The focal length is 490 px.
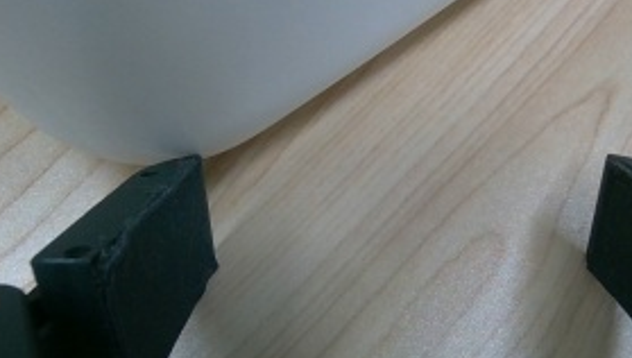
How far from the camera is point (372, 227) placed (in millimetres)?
104

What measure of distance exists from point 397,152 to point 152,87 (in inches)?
2.15

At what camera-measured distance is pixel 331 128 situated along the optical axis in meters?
0.116

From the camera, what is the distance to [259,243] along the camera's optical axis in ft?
0.346

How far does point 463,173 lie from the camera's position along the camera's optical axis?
0.108 meters

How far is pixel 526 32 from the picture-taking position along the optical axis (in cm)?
12.3

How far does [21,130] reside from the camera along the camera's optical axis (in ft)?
0.406

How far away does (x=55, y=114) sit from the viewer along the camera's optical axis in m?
0.088

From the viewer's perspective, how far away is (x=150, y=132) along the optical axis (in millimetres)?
89

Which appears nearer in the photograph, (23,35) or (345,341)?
(23,35)

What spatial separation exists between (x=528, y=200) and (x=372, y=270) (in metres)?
0.038

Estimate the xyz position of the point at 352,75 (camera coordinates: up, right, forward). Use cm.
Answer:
(2.5, 0.9, 12.3)

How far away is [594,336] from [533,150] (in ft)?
0.139

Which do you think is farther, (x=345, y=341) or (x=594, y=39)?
(x=594, y=39)

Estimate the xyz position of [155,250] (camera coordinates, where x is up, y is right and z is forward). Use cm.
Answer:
(-1.0, -2.2, 7.2)

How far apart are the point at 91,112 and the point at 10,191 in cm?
4.7

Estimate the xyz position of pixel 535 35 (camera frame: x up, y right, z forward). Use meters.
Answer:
(0.037, 0.057, 0.123)

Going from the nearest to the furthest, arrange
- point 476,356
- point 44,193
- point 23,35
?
1. point 23,35
2. point 476,356
3. point 44,193

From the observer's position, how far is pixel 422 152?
11.1cm

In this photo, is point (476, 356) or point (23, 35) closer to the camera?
point (23, 35)

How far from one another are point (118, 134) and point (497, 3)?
99 millimetres

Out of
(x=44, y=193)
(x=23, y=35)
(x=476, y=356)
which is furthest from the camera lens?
(x=44, y=193)

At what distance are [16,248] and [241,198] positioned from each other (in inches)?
1.88
